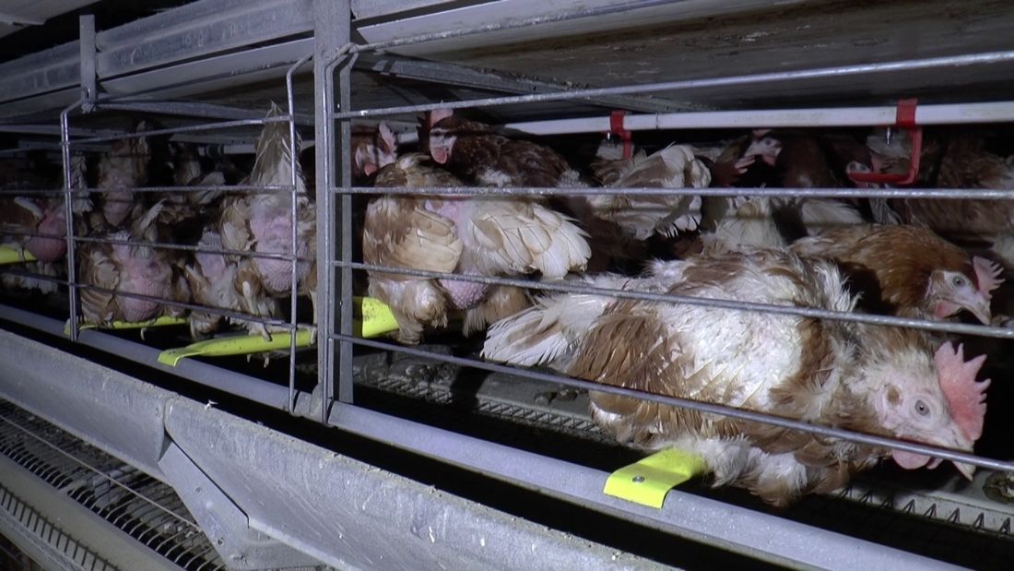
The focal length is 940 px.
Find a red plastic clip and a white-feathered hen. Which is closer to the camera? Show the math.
Red plastic clip: pixel (916, 148), depth ≈ 99.1 cm
White-feathered hen: pixel (751, 373), depth ≈ 68.4 cm
Depths: 68.4 < 99.1
Closer: white-feathered hen
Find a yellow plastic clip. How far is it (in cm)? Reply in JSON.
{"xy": [235, 347], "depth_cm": 95.6}
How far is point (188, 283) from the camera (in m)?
1.267
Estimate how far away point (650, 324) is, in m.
0.745
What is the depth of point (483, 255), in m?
0.917
